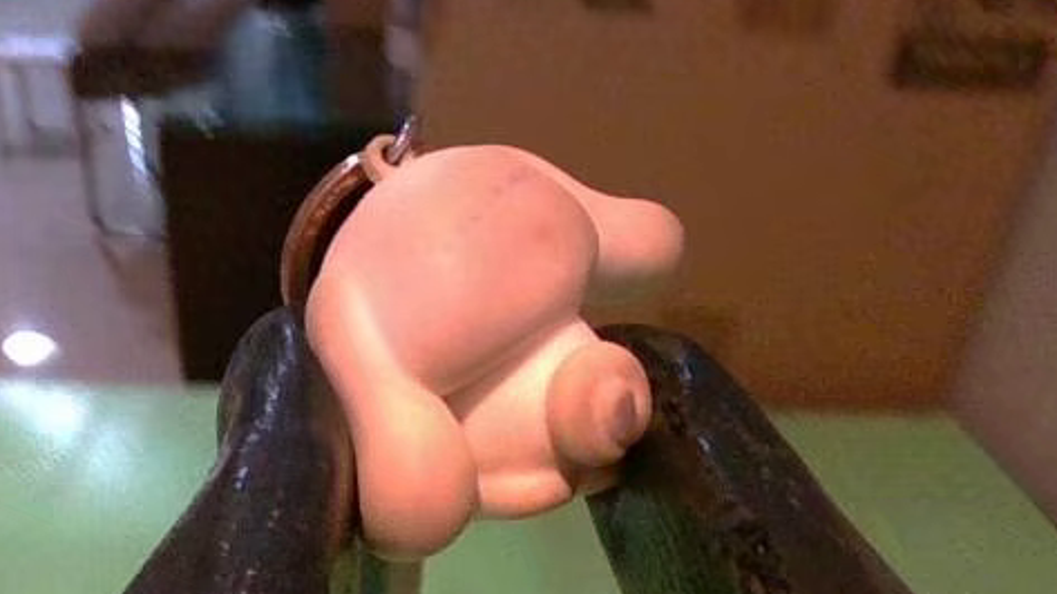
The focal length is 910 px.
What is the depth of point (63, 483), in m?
0.414
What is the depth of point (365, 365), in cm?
8.0
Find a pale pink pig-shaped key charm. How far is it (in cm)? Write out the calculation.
Location: (488, 403)
Opposite edges: (443, 546), (517, 151)
Size in the image = sqrt((517 - 443)^2 + (546 - 151)^2) = 402 px
Actual size ≈ 3.8 cm
Distance = focal length * actual size / size in the image = 910 * 3.8 / 402 = 8.6 cm
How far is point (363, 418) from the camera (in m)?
0.078
